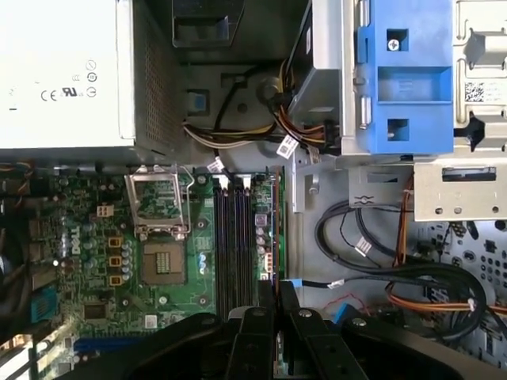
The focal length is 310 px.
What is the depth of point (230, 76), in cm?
30.9
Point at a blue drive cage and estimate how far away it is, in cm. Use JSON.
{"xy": [404, 79], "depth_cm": 15.4}
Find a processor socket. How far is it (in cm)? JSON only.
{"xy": [162, 262], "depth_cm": 30.1}
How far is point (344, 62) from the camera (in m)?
0.154
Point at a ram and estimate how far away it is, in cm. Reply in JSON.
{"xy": [277, 238], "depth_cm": 29.7}
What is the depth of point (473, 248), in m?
0.257
